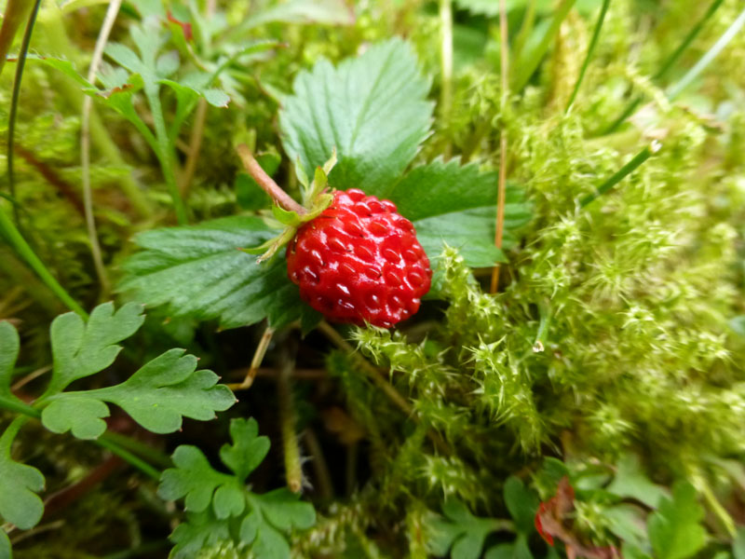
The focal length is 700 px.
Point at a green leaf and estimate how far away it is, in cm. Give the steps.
Location: (214, 274)
Edge pixels: (130, 257), (318, 315)
Size in pixels = sqrt((318 - 130)^2 + (315 - 257)^2) = 197 px
True size ≈ 1.7 cm
Depth = focal length * true size / size in pixels = 700 * 1.7 / 197 = 6.0 cm
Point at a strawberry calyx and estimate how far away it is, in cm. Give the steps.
Location: (286, 204)
Edge pixels: (258, 262), (334, 147)
Size in pixels = sqrt((334 - 258)^2 + (262 - 147)^2) = 138 px
True size ≈ 1.1 cm
Depth = focal length * true size / size in pixels = 700 * 1.1 / 138 = 5.6 cm
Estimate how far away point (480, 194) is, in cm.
6.5
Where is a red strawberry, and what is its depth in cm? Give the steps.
Location: (359, 261)
Edge pixels: (300, 227), (421, 296)
Size in pixels = sqrt((421 - 300)^2 + (296 - 227)^2) = 139 px
True size ≈ 1.1 cm
Depth = focal length * true size / size in pixels = 700 * 1.1 / 139 = 5.5 cm
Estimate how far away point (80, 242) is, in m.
0.07
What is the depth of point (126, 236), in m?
0.07
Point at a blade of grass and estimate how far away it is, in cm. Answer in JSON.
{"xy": [622, 172], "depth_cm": 6.0}
